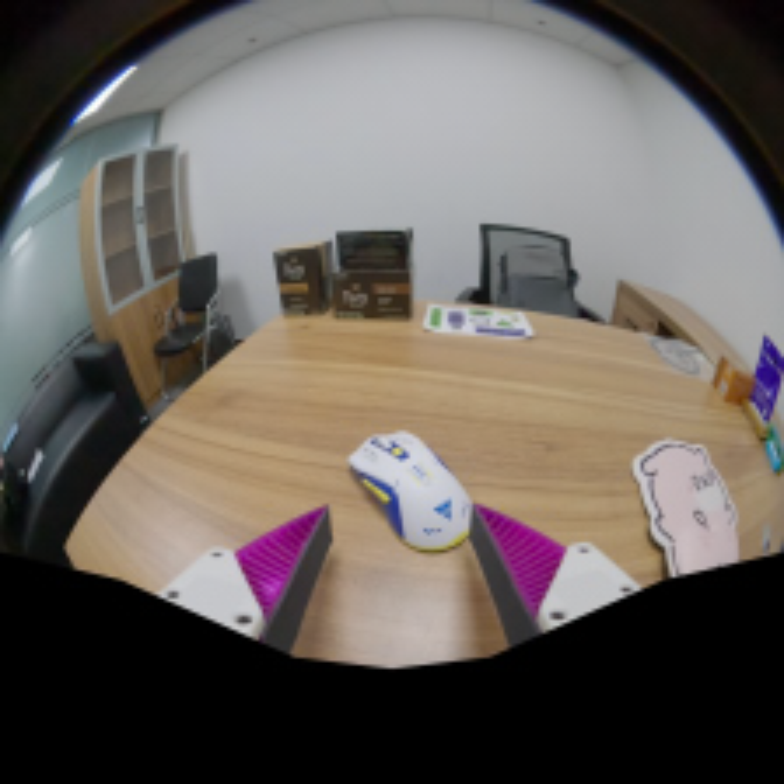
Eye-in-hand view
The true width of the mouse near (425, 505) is six centimetres.
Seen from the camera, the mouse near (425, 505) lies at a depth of twenty-one centimetres.
